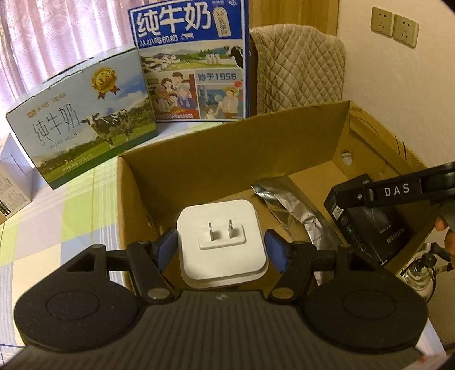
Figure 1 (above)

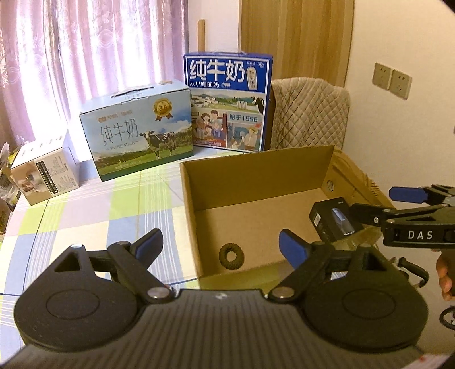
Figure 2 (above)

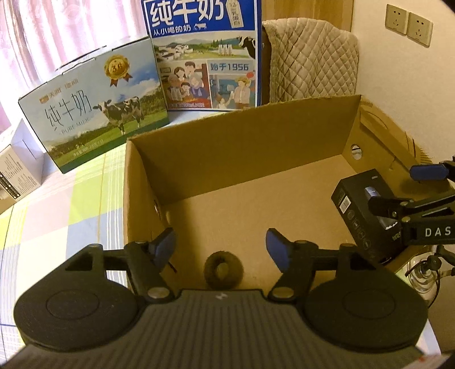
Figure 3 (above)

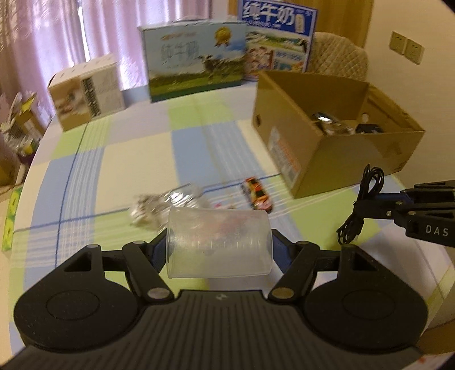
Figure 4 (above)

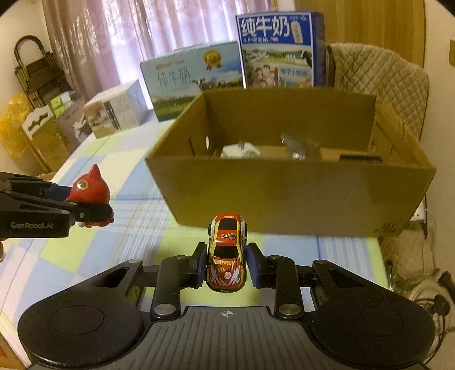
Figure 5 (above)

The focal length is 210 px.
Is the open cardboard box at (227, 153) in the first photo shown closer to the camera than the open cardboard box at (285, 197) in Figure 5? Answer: No
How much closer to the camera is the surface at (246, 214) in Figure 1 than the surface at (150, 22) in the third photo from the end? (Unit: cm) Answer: 16.4 centimeters
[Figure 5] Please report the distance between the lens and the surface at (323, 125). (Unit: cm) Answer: 35.2 centimeters
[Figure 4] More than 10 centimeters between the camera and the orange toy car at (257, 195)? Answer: Yes
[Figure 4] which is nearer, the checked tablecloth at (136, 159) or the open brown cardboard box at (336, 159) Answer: The open brown cardboard box
